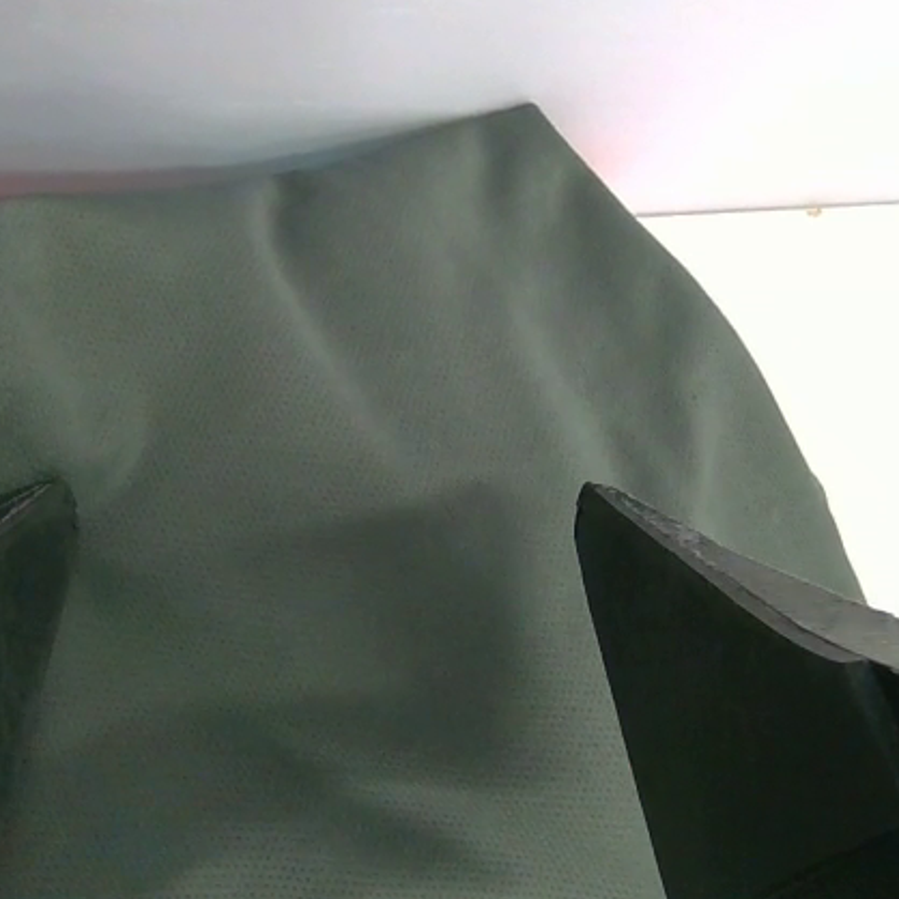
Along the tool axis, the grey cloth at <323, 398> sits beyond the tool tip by 2.2 centimeters.
